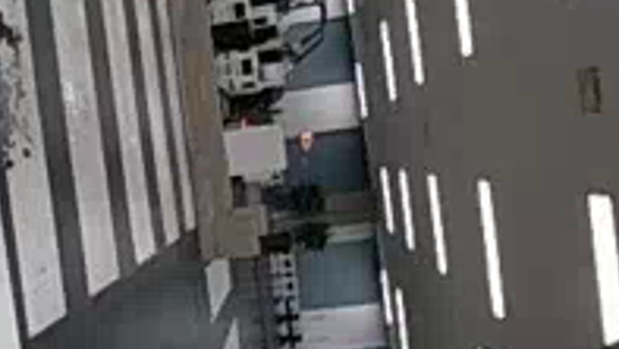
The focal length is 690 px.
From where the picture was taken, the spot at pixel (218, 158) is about 24.5 feet away.
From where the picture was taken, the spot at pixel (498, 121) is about 19.5 feet away.
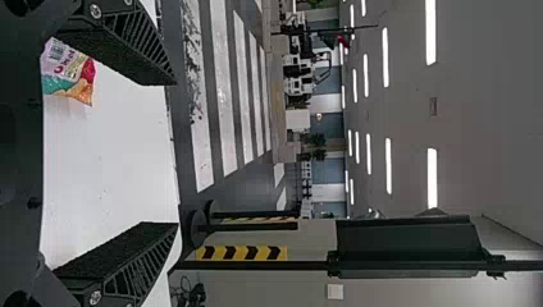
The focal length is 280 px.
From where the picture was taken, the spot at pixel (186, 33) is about 7.9 feet away.
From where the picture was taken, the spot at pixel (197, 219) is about 7.8 feet away.
